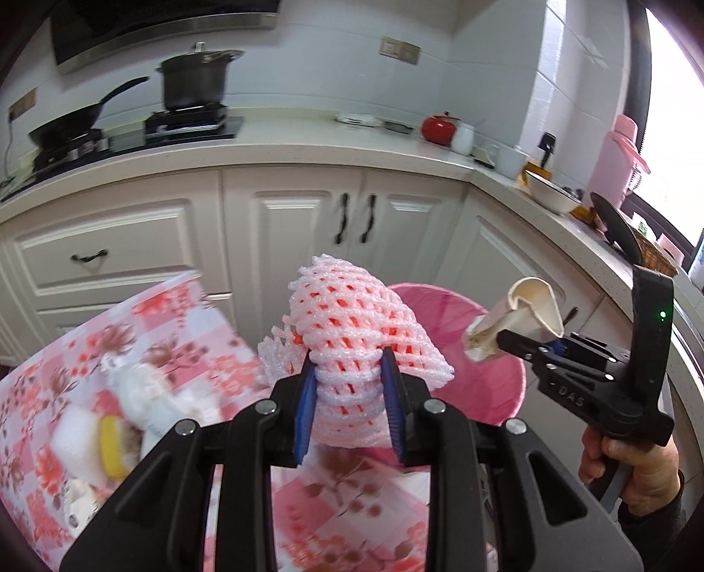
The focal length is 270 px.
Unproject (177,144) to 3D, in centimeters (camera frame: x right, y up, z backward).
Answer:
(-33.8, 28.4, -39.6)

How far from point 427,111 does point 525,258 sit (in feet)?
2.89

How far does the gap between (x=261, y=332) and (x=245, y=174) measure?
1.547 ft

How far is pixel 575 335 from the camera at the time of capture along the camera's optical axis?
18.9 cm

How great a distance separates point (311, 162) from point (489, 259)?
472 mm

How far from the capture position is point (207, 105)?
504mm

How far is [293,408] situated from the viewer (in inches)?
3.15

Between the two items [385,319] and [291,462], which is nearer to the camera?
[291,462]

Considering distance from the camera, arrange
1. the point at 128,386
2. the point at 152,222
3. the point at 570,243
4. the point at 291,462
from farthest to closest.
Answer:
the point at 152,222
the point at 570,243
the point at 128,386
the point at 291,462

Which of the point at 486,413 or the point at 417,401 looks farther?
the point at 486,413

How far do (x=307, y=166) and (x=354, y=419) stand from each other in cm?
49.4

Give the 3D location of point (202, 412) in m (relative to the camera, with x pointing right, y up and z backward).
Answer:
(-0.146, -0.121, -0.218)

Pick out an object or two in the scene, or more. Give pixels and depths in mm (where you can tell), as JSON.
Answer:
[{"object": "yellow sponge", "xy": [112, 445]}, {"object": "cup", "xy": [515, 317], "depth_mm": 198}, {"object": "table", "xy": [154, 334], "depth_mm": 312}, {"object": "pink-lined bin", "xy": [497, 387], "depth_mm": 323}, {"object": "white wad", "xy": [145, 396], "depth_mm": 190}, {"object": "pink foam fruit net", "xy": [352, 325]}]

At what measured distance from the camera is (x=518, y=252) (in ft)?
1.72

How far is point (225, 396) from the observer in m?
0.28

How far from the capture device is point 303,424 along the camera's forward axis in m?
0.08

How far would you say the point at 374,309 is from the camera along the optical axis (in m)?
0.12

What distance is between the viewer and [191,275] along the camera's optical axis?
1.372ft
